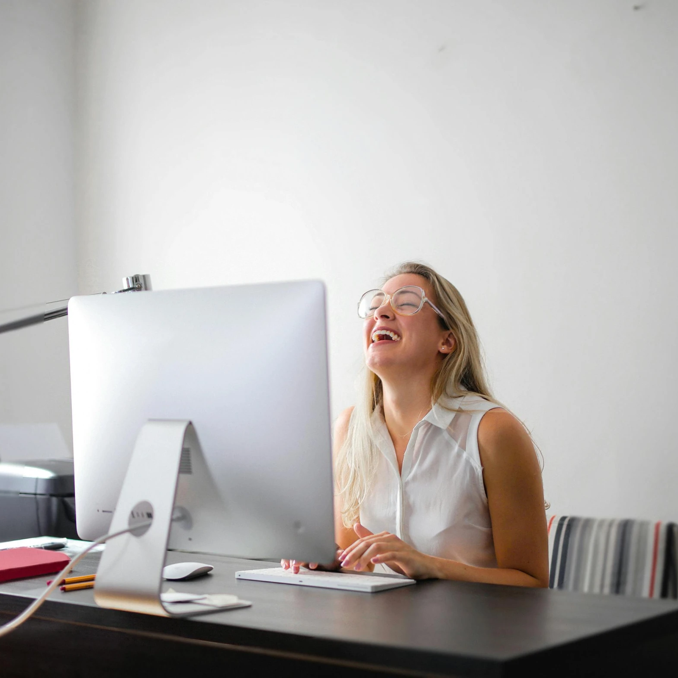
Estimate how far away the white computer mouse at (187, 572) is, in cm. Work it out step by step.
Endpoints: (162, 573), (213, 568)
Actual size ≈ 8.9 cm
Size in pixels = √((213 − 162)² + (573 − 568)²) = 51 px
Focal length ≈ 890 px
Depth = focal length × actual size ÷ size in pixels = 890 × 8.9 ÷ 51 = 155.3 cm
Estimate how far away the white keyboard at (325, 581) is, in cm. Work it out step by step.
Endpoints: (236, 572), (408, 585)
Actual size ≈ 28.4 cm
Size in pixels = √((408 − 236)² + (585 − 572)²) = 172 px
Depth = focal length × actual size ÷ size in pixels = 890 × 28.4 ÷ 172 = 147.0 cm
